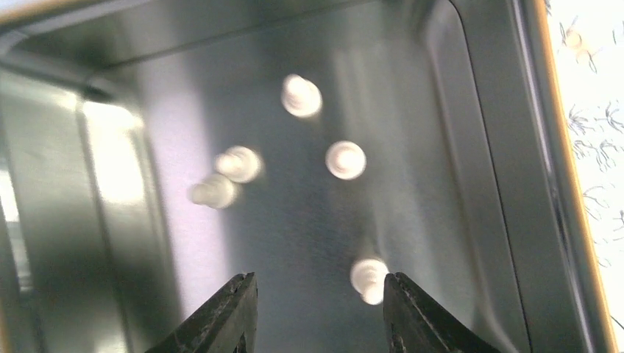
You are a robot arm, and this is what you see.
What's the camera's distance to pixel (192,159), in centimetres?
From the lens, pixel (192,159) is about 15 cm away.

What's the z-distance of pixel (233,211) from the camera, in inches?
In this image, the depth of pixel (233,211) is roughly 6 in.

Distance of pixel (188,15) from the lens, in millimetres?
Along the camera's viewing axis, pixel (188,15) is 129 mm out.

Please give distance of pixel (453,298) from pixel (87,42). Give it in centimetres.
The distance separating pixel (453,298) and pixel (87,42) is roughly 19 cm.

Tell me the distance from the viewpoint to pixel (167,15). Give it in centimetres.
The range from the camera to pixel (167,15) is 13 cm.

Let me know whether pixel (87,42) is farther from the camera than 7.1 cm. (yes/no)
yes

